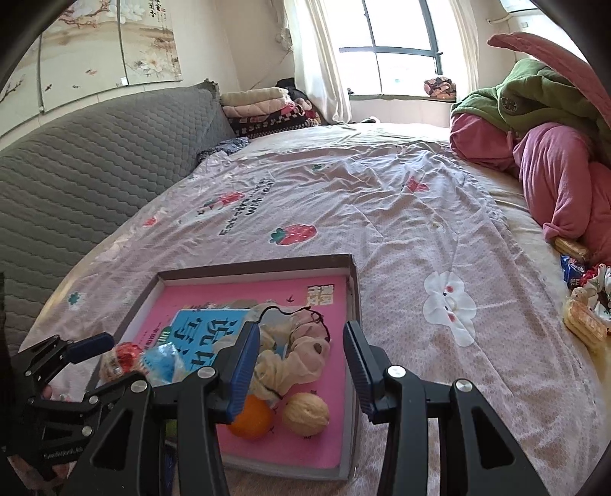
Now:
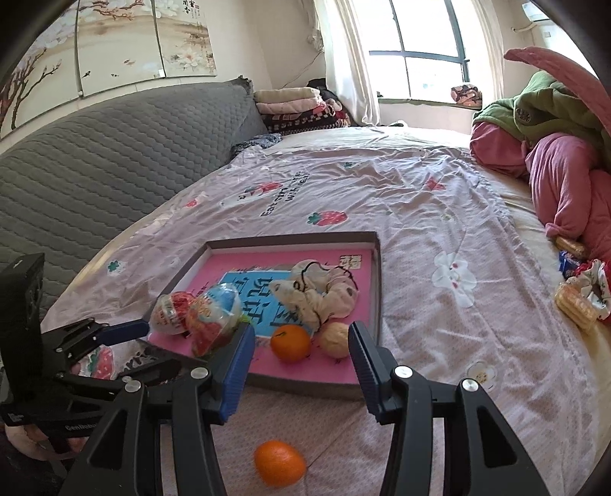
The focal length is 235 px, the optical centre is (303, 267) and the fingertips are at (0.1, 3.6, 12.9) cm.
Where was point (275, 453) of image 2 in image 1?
out of view
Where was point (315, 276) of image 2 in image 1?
[274, 323]
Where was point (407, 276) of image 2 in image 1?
[392, 309]
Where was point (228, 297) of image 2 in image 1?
[165, 362]
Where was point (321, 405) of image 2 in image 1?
[292, 485]
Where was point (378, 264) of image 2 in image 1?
[355, 296]
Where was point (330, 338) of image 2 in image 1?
[295, 418]
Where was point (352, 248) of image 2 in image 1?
[322, 275]
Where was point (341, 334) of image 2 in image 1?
[308, 413]
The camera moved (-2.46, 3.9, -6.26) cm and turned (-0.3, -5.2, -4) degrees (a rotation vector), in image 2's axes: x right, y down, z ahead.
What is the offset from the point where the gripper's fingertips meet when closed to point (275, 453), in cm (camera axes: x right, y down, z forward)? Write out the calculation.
Same point in image 1: out of view, so can't triangulate
Estimated depth: about 12.5 cm
Right of the camera: about -2.0 cm
Down from the camera: about 13.1 cm
Offset = (right, down, depth) - fingertips = (-2.0, 13.1, 12.5) - (0.1, 3.6, 12.9) = (-2.1, 9.5, -0.4) cm
If I closed now, would that point be between the fingertips? no
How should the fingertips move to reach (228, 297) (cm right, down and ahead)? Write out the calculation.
Same point in image 1: (165, 362)
Lens distortion: too large to triangulate
Estimated depth: about 22.7 cm
Right of the camera: about -7.6 cm
Down from the camera: about 3.1 cm
Offset = (right, down, depth) - fingertips = (-7.6, 3.1, 22.7) - (0.1, 3.6, 12.9) = (-7.7, -0.5, 9.8) cm
If I closed now, would that point be between the fingertips? no
